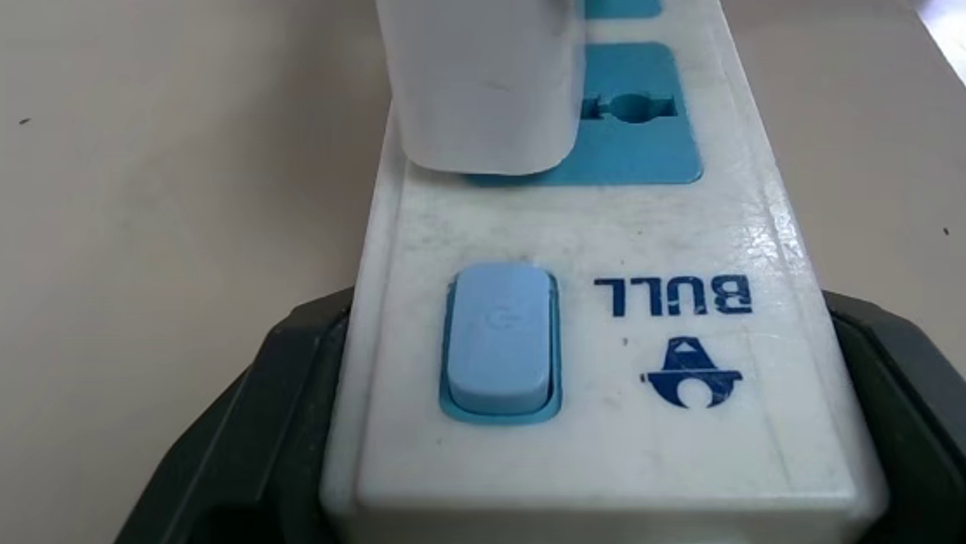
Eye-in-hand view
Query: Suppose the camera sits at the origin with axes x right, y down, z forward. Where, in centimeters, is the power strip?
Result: 2.0, 2.0, 7.0
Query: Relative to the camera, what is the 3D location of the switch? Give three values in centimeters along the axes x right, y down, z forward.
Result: -0.1, 1.2, 7.3
